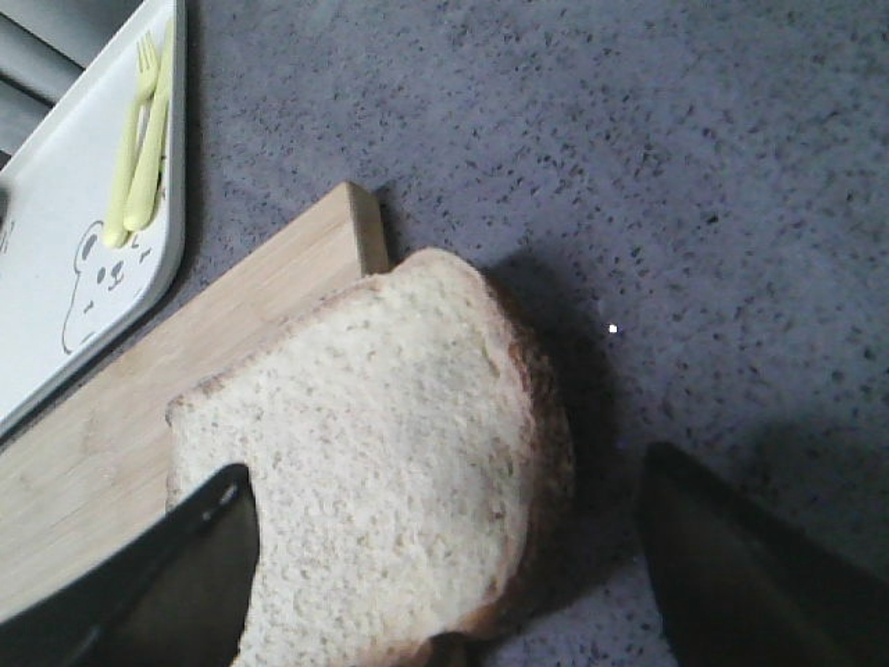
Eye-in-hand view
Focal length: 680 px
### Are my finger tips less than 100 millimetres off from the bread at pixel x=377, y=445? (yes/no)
Yes

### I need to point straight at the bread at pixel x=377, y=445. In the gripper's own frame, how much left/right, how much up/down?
Left by 20 millimetres / down by 21 millimetres

